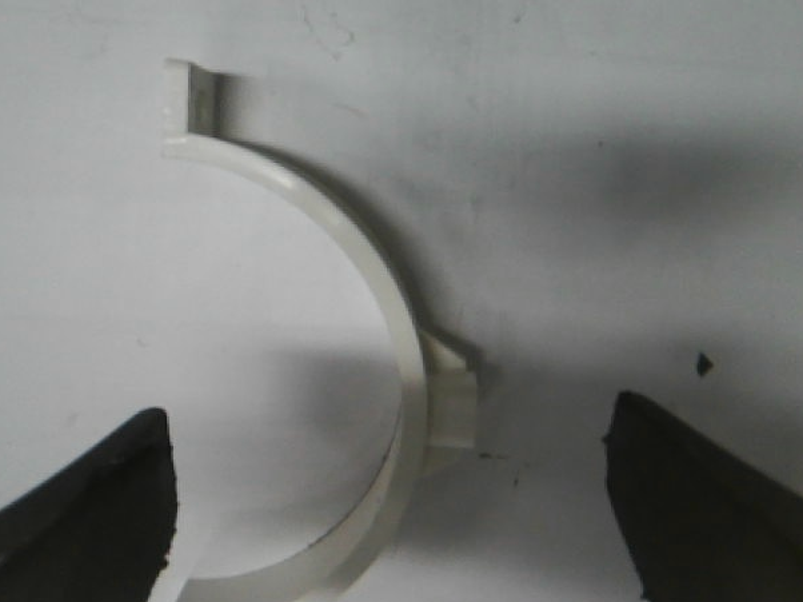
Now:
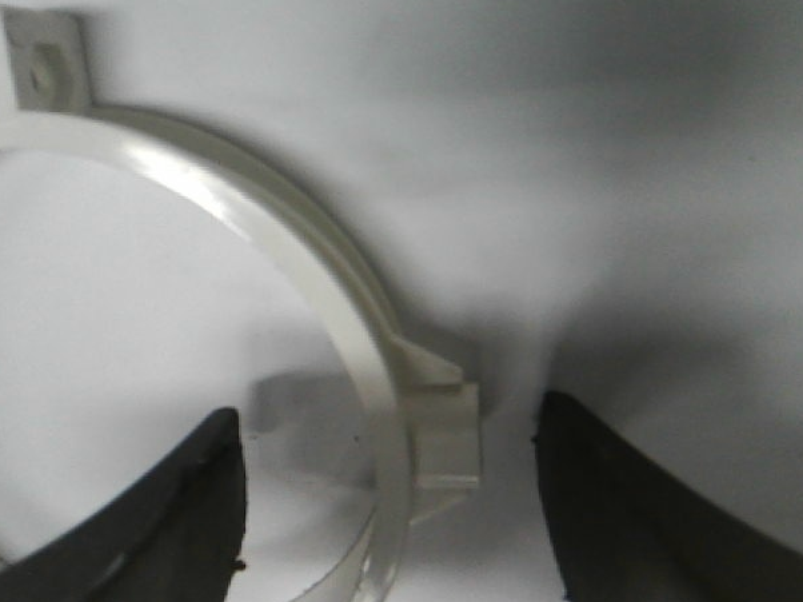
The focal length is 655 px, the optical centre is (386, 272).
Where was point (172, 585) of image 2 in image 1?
on the gripper
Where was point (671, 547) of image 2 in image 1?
on the gripper
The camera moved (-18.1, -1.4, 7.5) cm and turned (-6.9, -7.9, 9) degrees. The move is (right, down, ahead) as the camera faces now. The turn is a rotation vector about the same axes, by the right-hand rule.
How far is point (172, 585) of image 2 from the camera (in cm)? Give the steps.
Same point in image 1: it moves with the camera, so can't triangulate
Depth by eye ≈ 7.9 cm
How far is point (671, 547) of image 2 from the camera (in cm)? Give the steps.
Same point in image 1: it moves with the camera, so can't triangulate
Depth by eye ≈ 7.0 cm
